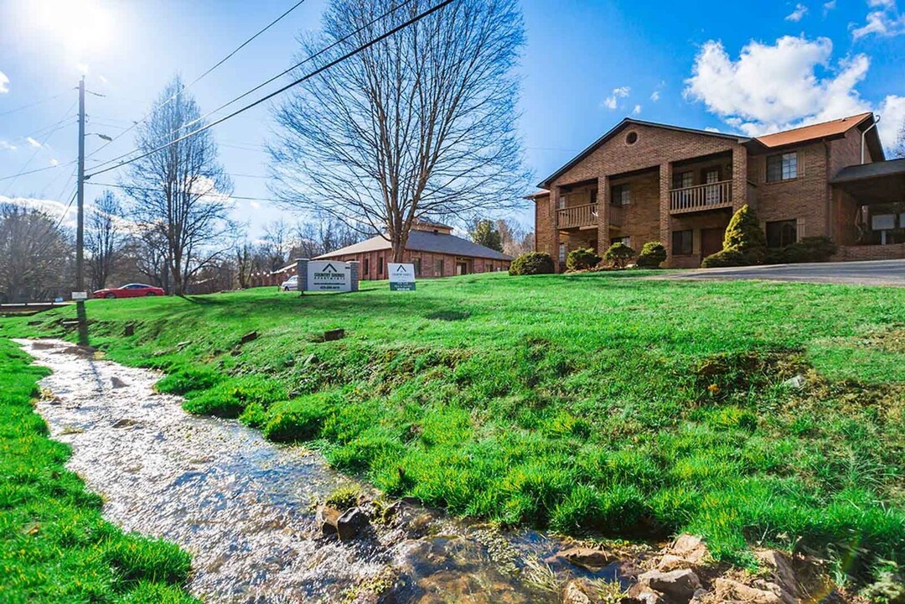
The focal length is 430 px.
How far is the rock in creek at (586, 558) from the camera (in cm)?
283.4
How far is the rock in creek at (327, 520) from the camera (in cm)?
344.1
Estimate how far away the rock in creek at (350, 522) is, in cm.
332.0
